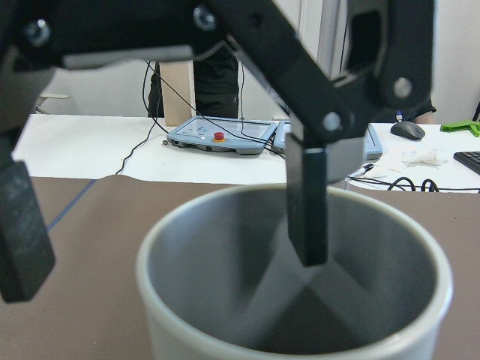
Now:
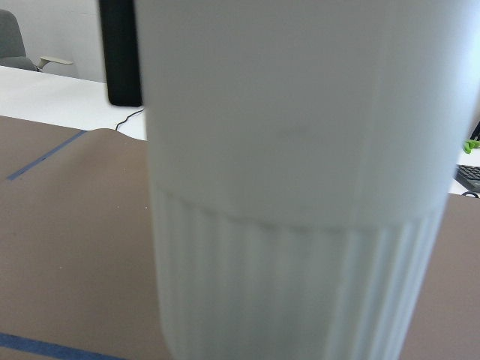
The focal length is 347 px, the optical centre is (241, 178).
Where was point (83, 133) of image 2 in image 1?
[93, 182]
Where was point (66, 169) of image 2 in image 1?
[82, 227]
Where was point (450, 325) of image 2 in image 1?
out of view
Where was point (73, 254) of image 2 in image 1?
[102, 324]
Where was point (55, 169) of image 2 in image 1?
[72, 228]
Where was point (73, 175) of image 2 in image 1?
[89, 232]
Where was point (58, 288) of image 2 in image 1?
out of view
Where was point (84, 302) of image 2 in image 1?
out of view
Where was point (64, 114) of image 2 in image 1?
[71, 156]
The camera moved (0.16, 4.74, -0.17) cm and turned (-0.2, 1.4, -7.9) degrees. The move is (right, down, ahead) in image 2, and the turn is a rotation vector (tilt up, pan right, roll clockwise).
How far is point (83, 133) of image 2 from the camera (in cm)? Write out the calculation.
Same point in image 1: (93, 182)
Lens distortion: small
Corrected for the turn = (93, 182) rotated by (0.2, -1.4, 7.9) degrees = (84, 160)
Shift in y = 160 - 133 = 27 px
Pixels from centre = 160 - 178 = -18 px
Depth = (focal length × move down - pixels from centre × move ahead) / shift = (347 × 4.74 - (-18) × (-0.17)) / 27 = (1644.78 - 3.06) / 27 = 1641.72 / 27 = 60.8 cm
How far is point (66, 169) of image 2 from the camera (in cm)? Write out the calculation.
Same point in image 1: (82, 227)
Lens distortion: small
Corrected for the turn = (82, 227) rotated by (0.2, -1.4, 7.9) degrees = (66, 203)
Shift in y = 203 - 169 = 34 px
Pixels from centre = 203 - 178 = 25 px
Depth = (focal length × move down - pixels from centre × move ahead) / shift = (347 × 4.74 - 25 × (-0.17)) / 34 = (1644.78 - (-4.25)) / 34 = 1649.03 / 34 = 48.5 cm
